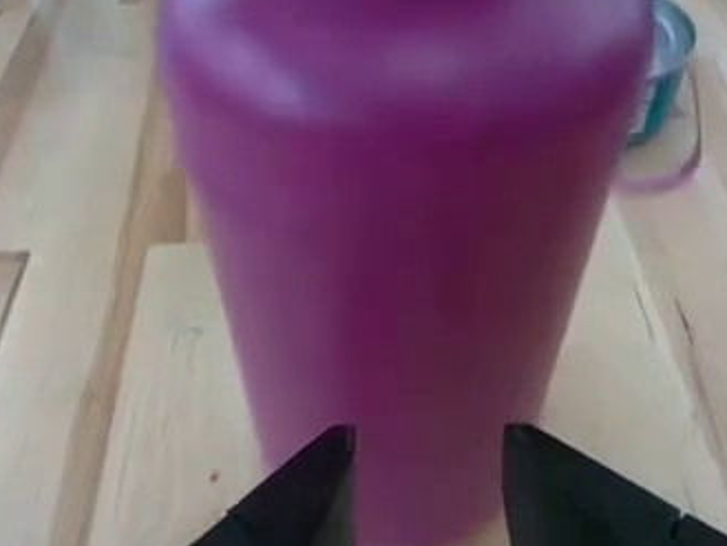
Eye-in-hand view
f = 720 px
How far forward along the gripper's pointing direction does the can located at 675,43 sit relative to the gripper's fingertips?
20.9 cm or so.
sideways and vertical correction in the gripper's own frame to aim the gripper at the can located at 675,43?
You'd move 11.1 cm to the right and 6.4 cm up.
